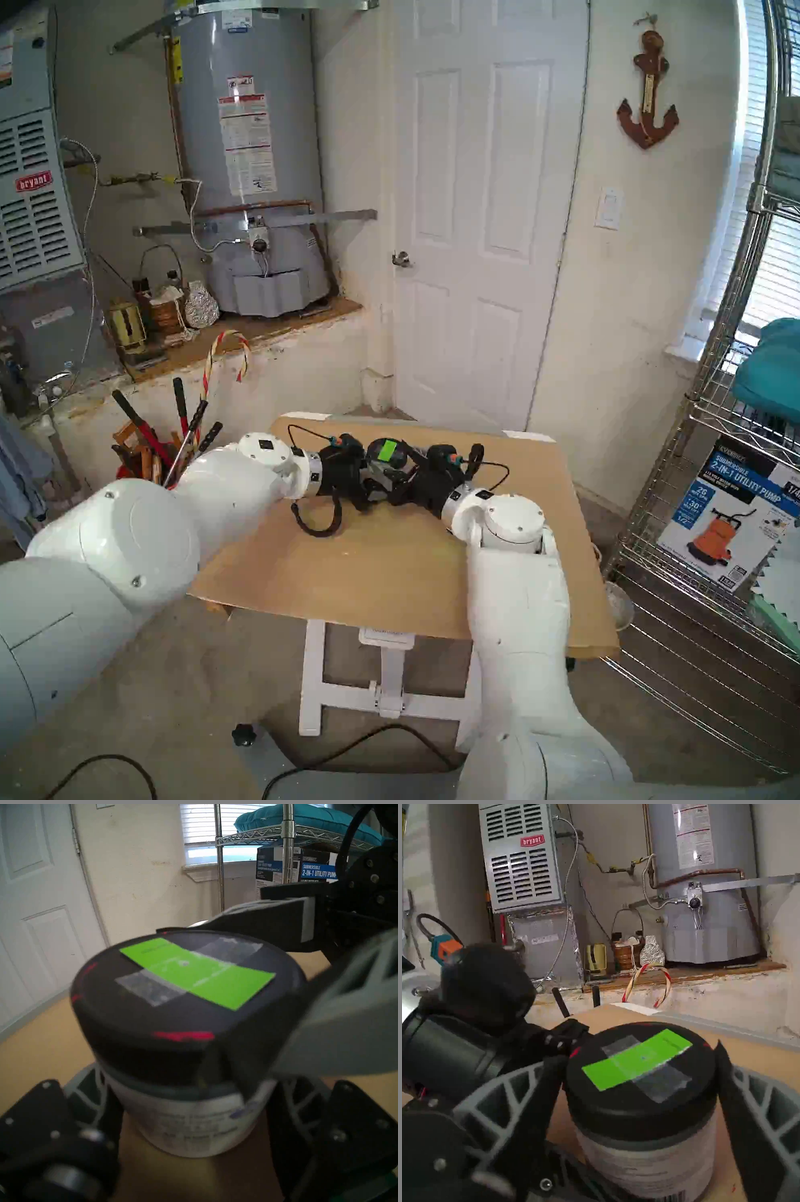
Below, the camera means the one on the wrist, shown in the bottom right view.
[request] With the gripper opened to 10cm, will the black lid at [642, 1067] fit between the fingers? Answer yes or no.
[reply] Yes.
